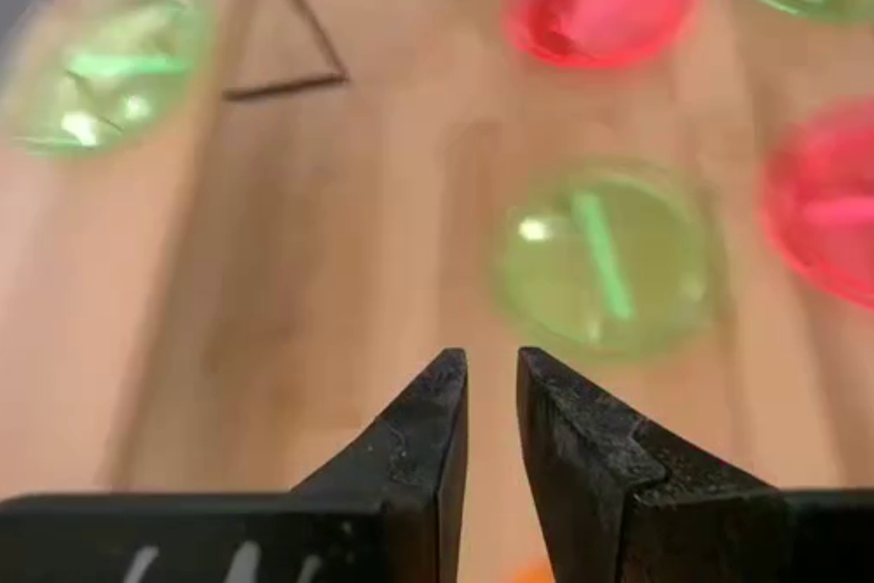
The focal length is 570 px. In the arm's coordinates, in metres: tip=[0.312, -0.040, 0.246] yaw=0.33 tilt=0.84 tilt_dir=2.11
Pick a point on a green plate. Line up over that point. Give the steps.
Green plate: at (602, 262)
Going straight down, the gripper lands at: (568, 498)
Offset right in the image ~ 0.039 m
Offset up in the image ~ 0.153 m
Image right, in the arm's axes = (cos(yaw), sin(yaw)) = (cos(0.33), sin(0.33)) = (0.946, 0.324)
Image up, in the arm's axes = (-sin(yaw), cos(yaw)) = (-0.324, 0.946)
Move = offset right * image right + offset up * image up = 0.039 * (0.946, 0.324) + 0.153 * (-0.324, 0.946) = (-0.013, 0.157) m
Goal = tip + move = (0.312, -0.040) + (-0.013, 0.157) = (0.299, 0.117) m
Length of the move = sqrt((-0.013)**2 + 0.157**2) = 0.158 m
Lined up to begin with (within 0.02 m)? 0.158 >= 0.02, so no
